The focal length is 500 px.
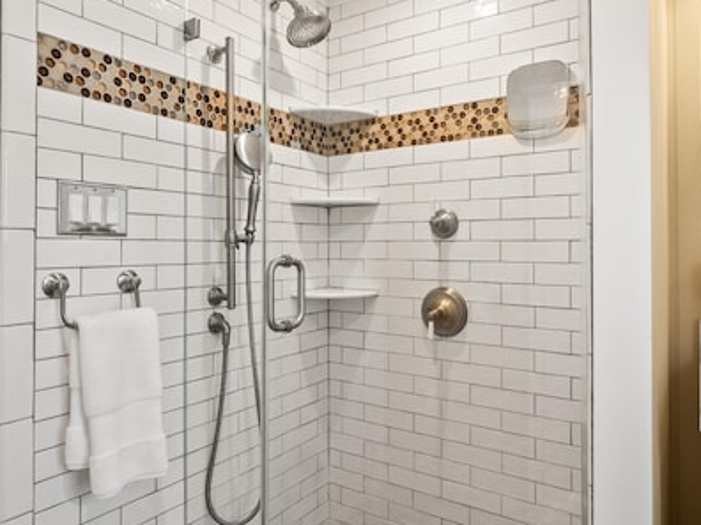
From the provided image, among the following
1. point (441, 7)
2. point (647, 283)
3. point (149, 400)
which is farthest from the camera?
point (149, 400)

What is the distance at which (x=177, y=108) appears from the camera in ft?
5.31

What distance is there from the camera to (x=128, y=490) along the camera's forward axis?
1527 millimetres

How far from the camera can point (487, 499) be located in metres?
1.25

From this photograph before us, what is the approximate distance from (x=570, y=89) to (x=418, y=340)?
0.70 m

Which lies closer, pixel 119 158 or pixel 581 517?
pixel 581 517

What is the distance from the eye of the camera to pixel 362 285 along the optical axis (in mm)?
1375

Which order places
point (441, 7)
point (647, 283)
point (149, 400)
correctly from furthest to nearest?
1. point (149, 400)
2. point (441, 7)
3. point (647, 283)

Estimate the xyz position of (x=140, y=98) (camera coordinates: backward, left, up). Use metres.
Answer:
(-1.51, 0.65, 0.51)

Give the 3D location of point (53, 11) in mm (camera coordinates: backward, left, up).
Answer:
(-1293, 798, 677)

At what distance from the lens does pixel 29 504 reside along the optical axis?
1.28 m

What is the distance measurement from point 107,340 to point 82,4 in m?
0.94

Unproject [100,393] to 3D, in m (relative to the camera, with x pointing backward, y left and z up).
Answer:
(-1.34, 0.67, -0.35)

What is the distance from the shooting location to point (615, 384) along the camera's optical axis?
3.43 feet

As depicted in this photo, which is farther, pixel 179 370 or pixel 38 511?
pixel 179 370

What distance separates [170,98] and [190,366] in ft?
2.93

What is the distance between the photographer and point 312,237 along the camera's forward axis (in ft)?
4.74

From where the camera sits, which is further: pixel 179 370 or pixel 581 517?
pixel 179 370

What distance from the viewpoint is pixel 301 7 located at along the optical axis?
1.46 meters

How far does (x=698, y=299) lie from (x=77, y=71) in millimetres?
2062

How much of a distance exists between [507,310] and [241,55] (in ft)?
3.76

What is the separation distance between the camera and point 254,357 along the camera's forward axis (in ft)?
5.18

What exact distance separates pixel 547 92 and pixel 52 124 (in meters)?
1.26
